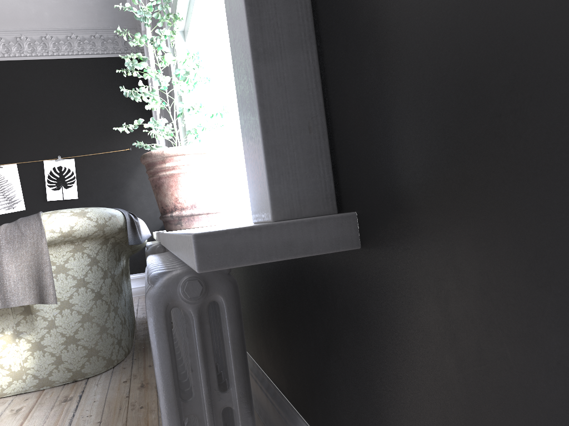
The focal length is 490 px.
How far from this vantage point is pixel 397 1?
67cm

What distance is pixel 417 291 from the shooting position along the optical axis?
72cm

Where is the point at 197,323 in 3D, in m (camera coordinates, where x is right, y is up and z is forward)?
(-0.23, -0.26, 1.29)

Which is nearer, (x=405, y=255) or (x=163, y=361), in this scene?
(x=405, y=255)

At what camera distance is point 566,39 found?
1.40 ft

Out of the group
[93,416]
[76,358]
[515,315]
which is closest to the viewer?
[515,315]

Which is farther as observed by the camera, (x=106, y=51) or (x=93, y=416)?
(x=106, y=51)

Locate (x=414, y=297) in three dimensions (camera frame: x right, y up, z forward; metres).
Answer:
(0.19, -0.11, 0.73)

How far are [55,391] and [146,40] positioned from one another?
2.22 m

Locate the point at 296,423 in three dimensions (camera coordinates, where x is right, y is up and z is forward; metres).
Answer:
(0.04, -0.60, 1.47)

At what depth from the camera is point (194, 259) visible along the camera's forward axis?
821mm

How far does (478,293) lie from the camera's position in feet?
1.92

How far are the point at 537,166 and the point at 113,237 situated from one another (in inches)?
133

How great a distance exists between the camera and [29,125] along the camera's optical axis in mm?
6883

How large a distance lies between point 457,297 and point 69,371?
317cm

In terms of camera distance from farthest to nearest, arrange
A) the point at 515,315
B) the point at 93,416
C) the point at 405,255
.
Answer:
the point at 93,416, the point at 405,255, the point at 515,315

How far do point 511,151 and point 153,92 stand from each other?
6.38 feet

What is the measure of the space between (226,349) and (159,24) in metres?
1.57

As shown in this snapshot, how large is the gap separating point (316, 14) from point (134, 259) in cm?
674

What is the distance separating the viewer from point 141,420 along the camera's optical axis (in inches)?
95.8

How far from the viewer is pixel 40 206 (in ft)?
22.6

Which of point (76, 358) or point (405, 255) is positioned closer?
point (405, 255)

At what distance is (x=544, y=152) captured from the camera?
0.47 m
